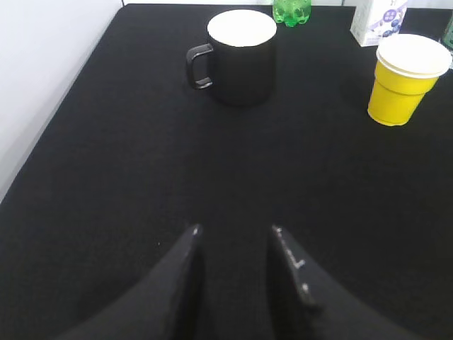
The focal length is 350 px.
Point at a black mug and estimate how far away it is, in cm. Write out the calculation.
Pixel: (238, 56)
Edges: (186, 56), (274, 59)
Size in pixels = sqrt((274 - 186)^2 + (59 - 56)^2) = 88 px
Actual size ≈ 10.6 cm
Distance from the camera = focal length * actual size / size in pixels = 350 * 10.6 / 88 = 42.2 cm
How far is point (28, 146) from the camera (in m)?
0.459
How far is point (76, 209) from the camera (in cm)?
33.8
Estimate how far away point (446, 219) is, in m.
0.323
